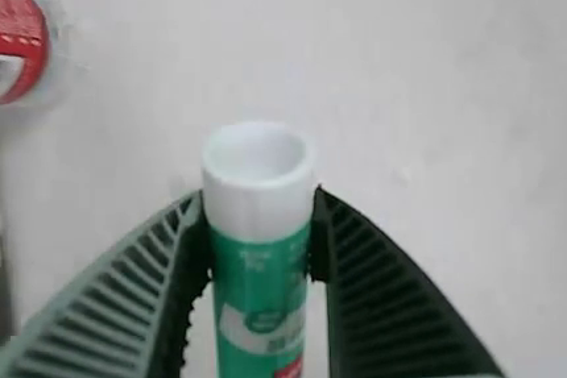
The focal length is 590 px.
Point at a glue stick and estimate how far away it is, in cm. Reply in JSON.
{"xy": [241, 206], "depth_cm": 10.9}
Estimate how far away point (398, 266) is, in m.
0.105
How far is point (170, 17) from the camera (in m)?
0.314
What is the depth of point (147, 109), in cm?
31.8
